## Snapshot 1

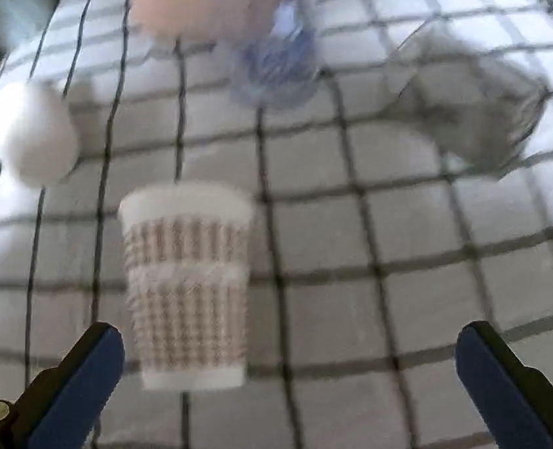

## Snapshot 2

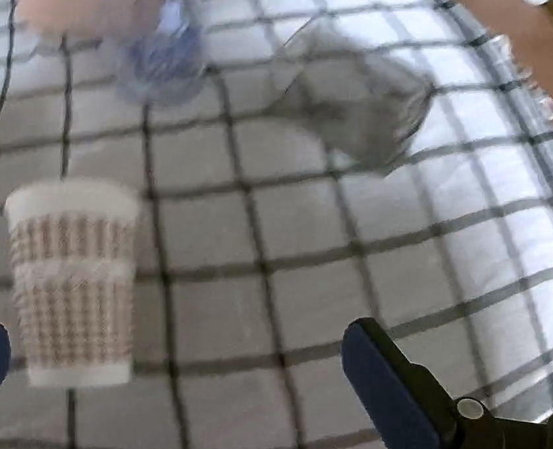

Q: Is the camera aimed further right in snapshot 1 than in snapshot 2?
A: no
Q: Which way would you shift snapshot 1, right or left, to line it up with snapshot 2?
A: left
